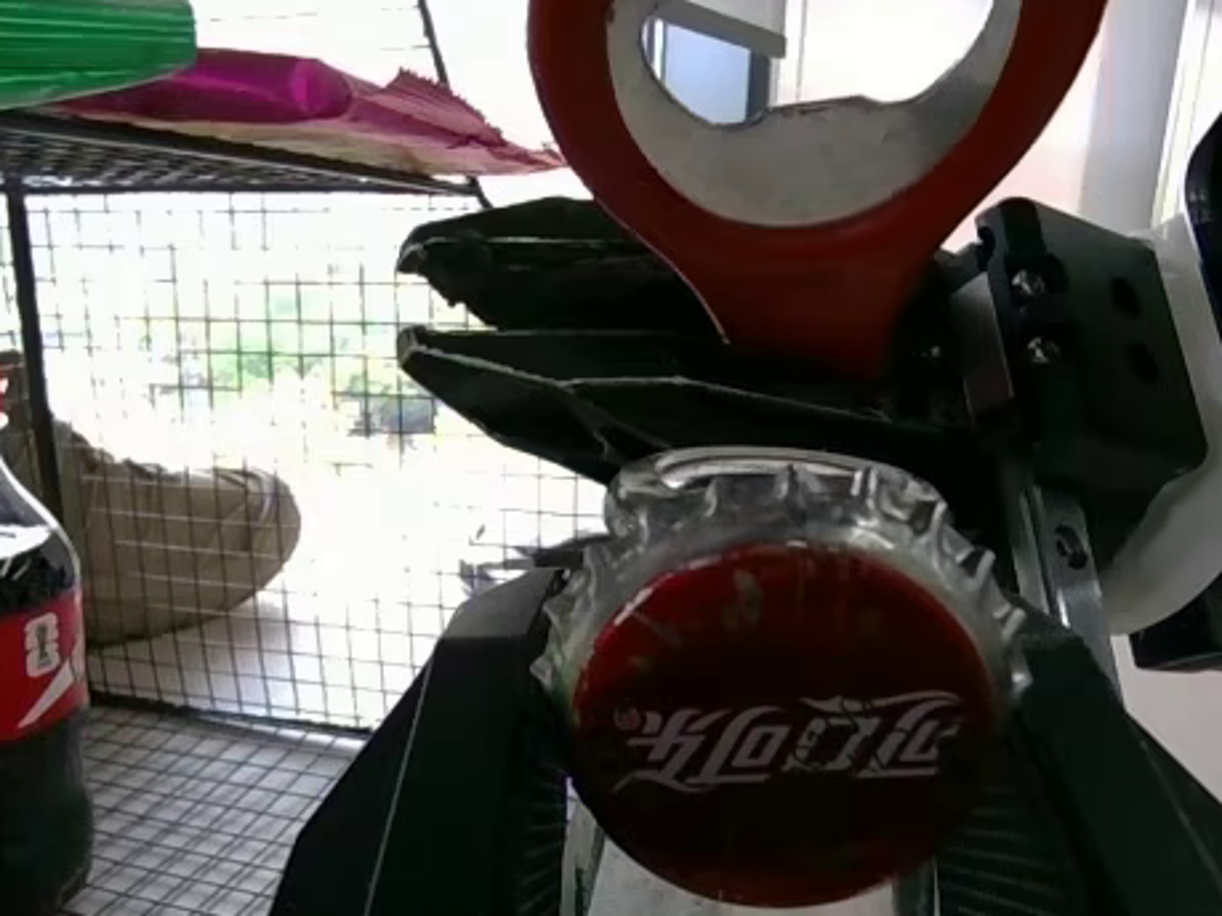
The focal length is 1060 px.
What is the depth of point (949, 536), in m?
0.076
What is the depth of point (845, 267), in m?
0.087
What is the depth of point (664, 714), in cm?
7.0
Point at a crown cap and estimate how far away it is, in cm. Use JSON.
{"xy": [778, 712], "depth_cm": 6.9}
